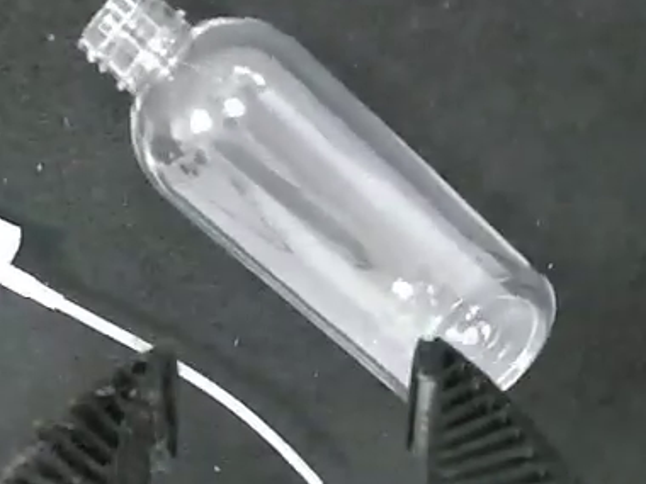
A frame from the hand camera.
Input: Seen from the camera, which is farther off, the point at (379, 461) or the point at (113, 252)?
Output: point at (379, 461)
Input: Is the gap between the camera and the point at (446, 61) smaller than 30 cm? Answer yes or no.
Output: Yes
Input: Find out if the point at (599, 189) is farther than 40 cm from the camera
Answer yes or no.
Output: No
